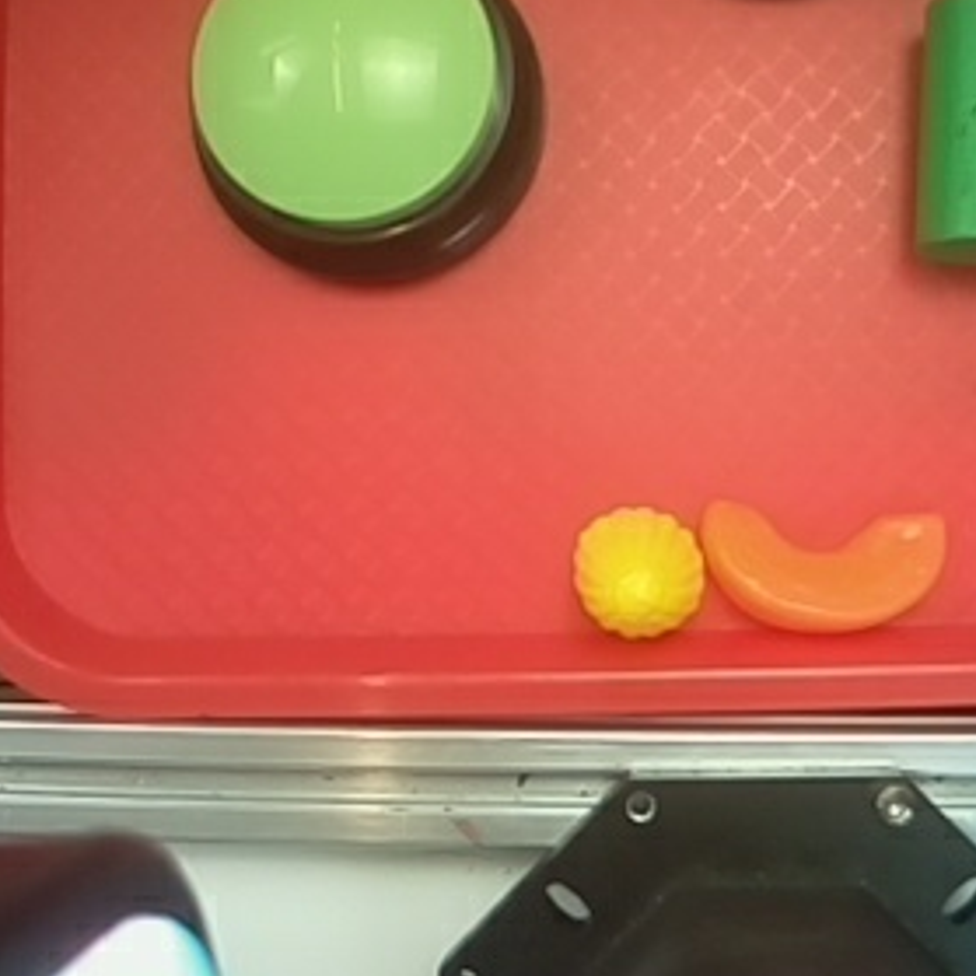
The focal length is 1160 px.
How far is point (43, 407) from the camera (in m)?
0.286
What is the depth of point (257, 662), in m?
0.276
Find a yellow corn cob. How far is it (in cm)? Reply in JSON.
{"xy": [641, 575], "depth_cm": 25.7}
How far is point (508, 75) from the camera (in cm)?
26.6
